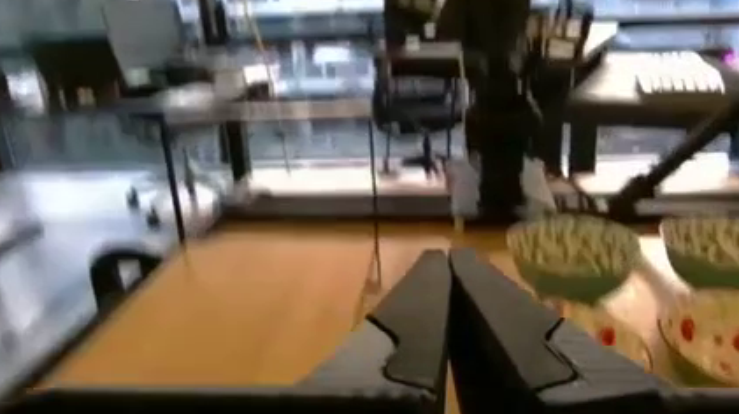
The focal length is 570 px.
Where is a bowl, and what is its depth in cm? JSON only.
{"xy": [576, 251], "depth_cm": 55.9}
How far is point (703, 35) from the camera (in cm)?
294.3
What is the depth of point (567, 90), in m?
1.052
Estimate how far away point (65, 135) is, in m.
3.312
